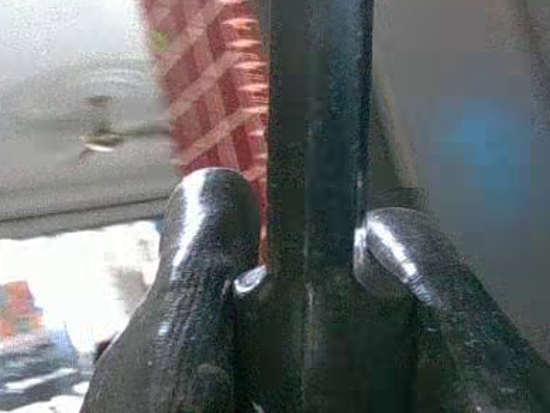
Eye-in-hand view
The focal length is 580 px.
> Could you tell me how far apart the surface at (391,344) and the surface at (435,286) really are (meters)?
0.008 meters
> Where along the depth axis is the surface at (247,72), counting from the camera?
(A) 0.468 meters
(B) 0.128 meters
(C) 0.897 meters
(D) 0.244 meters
A
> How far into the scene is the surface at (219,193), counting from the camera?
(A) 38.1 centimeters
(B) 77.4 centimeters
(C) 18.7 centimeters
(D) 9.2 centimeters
D
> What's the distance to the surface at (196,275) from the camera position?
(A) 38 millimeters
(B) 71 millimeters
B
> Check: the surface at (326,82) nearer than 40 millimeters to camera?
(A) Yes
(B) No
B
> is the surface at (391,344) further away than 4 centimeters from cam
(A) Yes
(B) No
A
